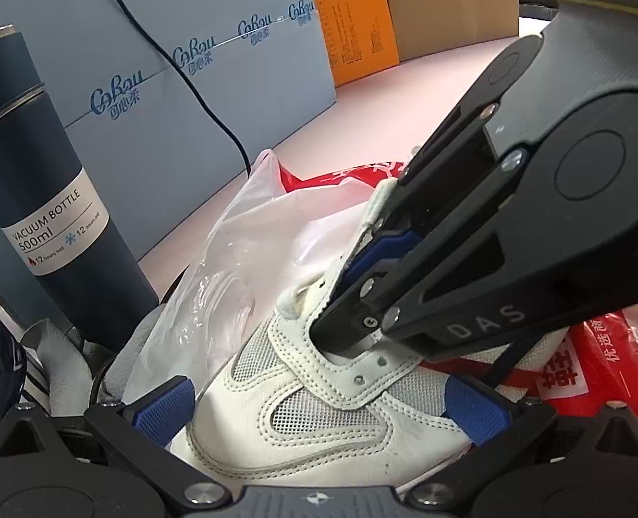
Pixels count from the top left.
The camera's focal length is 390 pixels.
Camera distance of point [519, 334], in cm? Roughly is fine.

Looks like 7 cm.

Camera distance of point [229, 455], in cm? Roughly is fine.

Looks like 13 cm.

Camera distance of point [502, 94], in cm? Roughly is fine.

Looks like 11 cm.

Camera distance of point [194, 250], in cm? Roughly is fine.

Looks like 32 cm.

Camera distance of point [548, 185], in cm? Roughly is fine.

Looks like 7 cm.

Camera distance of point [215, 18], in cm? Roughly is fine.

Looks like 33 cm.

